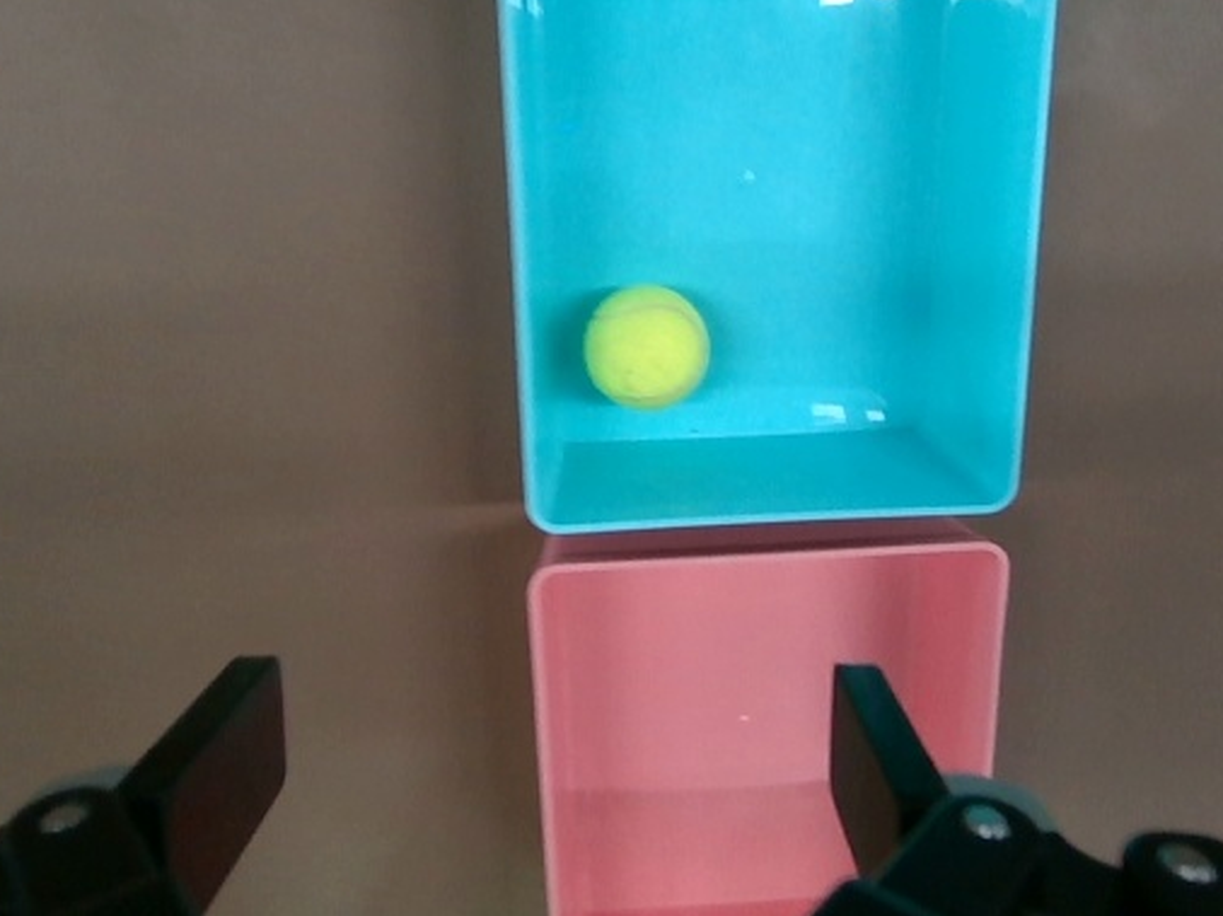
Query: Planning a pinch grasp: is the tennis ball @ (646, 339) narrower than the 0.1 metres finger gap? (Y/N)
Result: Y.
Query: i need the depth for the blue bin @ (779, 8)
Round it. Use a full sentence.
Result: Relative to the camera, the blue bin @ (779, 8) sits at a depth of 48 centimetres.
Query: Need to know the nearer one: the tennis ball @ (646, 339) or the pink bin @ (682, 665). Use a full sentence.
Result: Weighing the tennis ball @ (646, 339) against the pink bin @ (682, 665) for camera distance, the nearer is the tennis ball.
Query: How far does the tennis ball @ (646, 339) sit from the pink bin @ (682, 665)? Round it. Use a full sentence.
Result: Measured point to point, the pink bin @ (682, 665) and the tennis ball @ (646, 339) are 23 centimetres apart.
